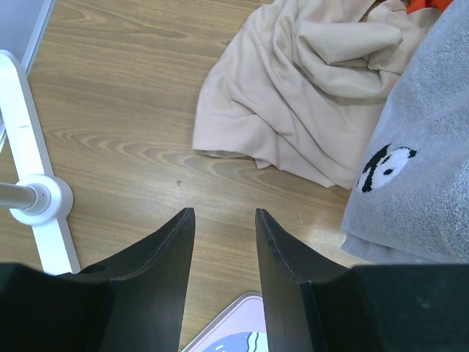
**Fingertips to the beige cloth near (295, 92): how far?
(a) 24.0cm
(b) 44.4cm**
(a) 24.0cm

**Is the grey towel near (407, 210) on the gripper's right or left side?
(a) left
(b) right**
(b) right

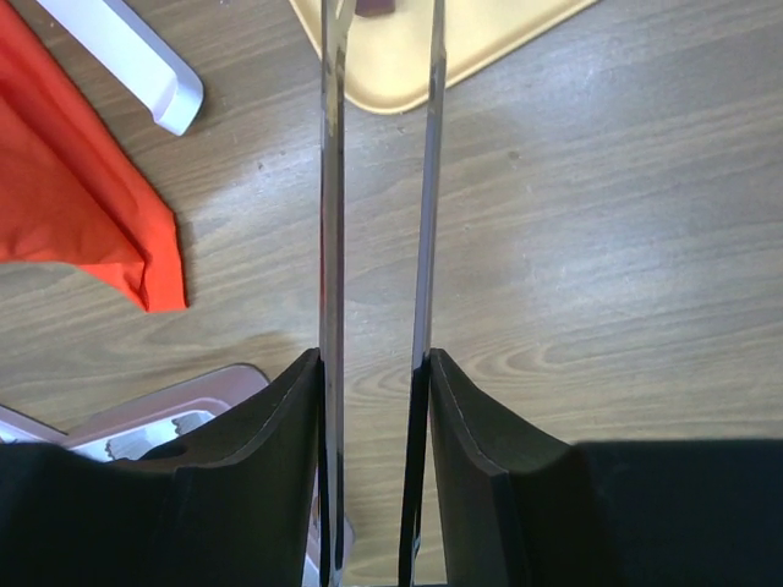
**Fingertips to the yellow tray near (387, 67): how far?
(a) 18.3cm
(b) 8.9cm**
(a) 18.3cm

